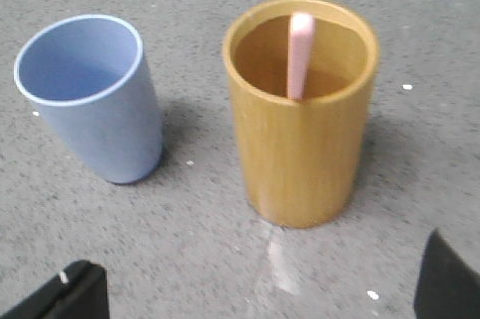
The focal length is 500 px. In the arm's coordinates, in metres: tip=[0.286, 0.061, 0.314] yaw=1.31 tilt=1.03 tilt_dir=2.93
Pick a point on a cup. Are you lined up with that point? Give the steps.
Cup: pixel (81, 71)
Going straight down, the gripper lands: below the image
Gap right in the image ~ -0.132 m
Gap up in the image ~ 0.217 m
Image right, in the arm's axes = (cos(yaw), sin(yaw)) = (cos(1.31), sin(1.31)) = (0.258, 0.966)
Image up, in the arm's axes = (-sin(yaw), cos(yaw)) = (-0.966, 0.258)
Move = gap right * image right + gap up * image up = -0.132 * (0.258, 0.966) + 0.217 * (-0.966, 0.258) = (-0.244, -0.072) m
Goal = tip + move = (0.286, 0.061) + (-0.244, -0.072) = (0.042, -0.011) m
Distance to move = sqrt((-0.244)**2 + (-0.072)**2) = 0.254 m
Lined up (within 0.02 m)? 0.254 >= 0.02, so no
